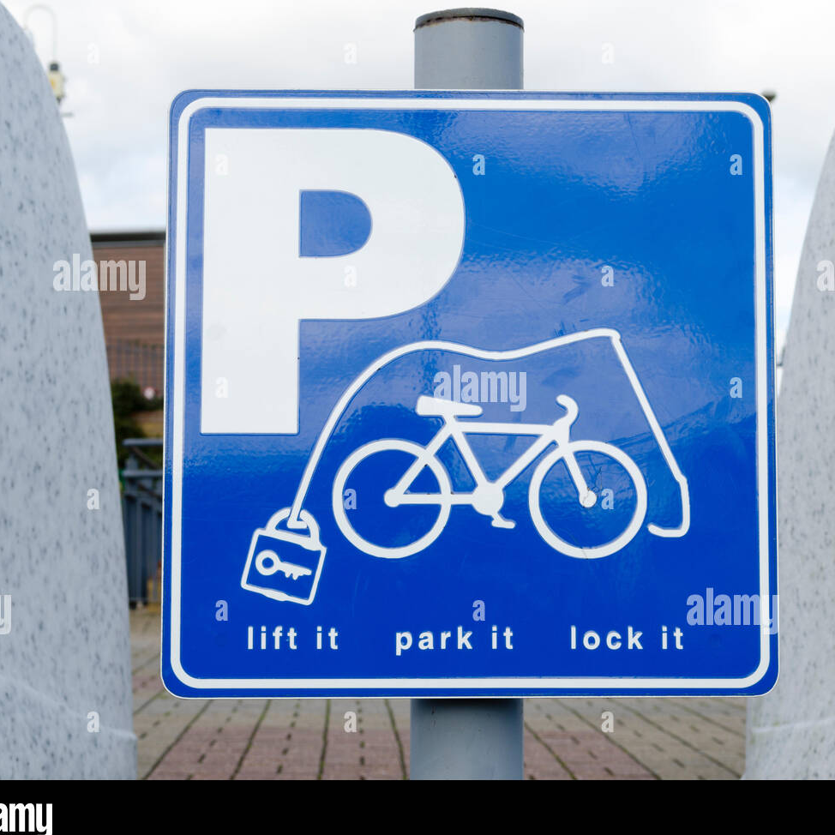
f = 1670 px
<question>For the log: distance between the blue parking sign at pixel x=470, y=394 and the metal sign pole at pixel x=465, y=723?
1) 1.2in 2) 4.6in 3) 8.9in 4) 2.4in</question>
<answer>3</answer>
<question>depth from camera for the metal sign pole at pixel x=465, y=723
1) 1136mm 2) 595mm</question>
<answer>1</answer>
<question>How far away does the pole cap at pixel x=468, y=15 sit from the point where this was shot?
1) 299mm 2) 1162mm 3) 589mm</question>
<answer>2</answer>
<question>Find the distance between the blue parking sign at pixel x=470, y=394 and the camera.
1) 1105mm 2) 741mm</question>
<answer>1</answer>
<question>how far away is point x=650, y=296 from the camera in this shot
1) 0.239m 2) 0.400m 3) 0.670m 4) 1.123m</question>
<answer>4</answer>
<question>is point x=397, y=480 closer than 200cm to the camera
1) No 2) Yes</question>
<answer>2</answer>
